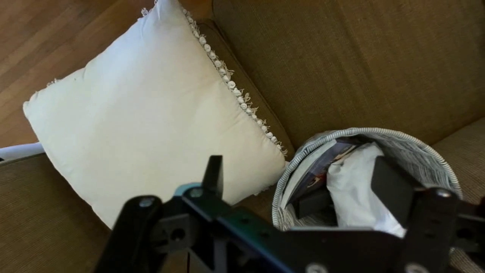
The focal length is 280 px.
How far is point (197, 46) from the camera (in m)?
0.559
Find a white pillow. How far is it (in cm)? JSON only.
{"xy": [133, 120], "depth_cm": 53.7}
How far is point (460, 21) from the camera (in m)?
0.620
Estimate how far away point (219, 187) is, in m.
0.138
